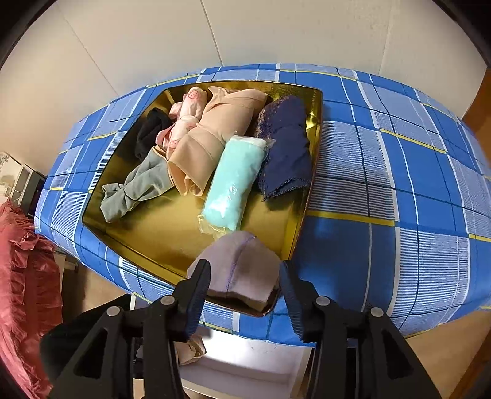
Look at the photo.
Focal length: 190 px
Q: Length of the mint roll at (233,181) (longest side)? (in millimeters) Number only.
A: 114
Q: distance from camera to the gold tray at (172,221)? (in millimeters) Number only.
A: 227
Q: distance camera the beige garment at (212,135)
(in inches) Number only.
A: 7.5
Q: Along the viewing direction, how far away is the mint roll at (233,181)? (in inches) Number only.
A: 7.0
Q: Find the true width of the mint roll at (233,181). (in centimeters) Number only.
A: 3.9
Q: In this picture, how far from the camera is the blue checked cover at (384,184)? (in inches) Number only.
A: 7.3
